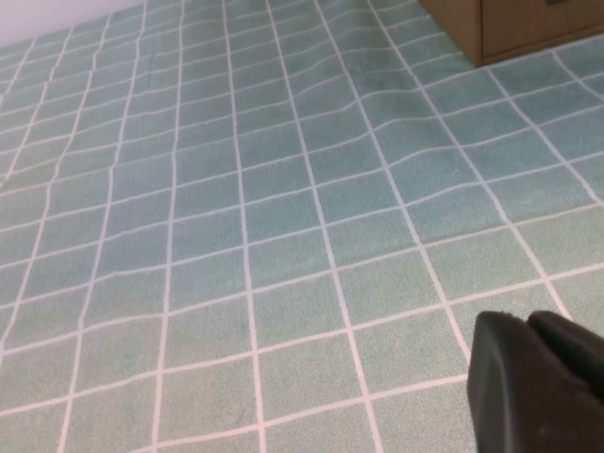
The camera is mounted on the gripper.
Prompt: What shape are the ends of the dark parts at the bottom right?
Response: Their ends are rounded.

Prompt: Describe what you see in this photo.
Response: A pale green surface covered in light grid lines fills most of the view, seen at an angle. Part of a brown, box-like object stands at the top right. Dark parts that look like the gripper's fingers poke in at the bottom right.

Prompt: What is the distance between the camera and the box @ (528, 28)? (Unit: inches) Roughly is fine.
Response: 15 inches

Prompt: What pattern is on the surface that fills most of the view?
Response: A grid of pale lines

